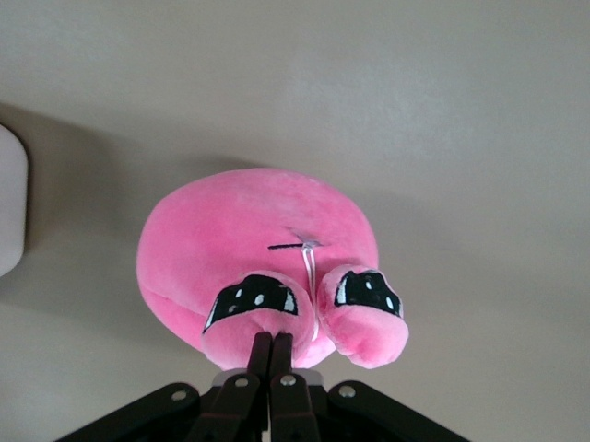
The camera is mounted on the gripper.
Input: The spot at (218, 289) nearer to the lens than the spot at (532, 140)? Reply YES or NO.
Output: YES
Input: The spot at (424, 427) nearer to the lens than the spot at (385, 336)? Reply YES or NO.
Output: YES
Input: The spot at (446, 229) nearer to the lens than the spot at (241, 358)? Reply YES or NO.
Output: NO
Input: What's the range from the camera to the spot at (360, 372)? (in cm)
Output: 50.1 centimeters
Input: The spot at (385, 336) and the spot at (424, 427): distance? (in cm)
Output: 8.0 centimeters
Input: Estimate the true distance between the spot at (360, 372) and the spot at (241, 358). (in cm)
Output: 39.4 centimeters
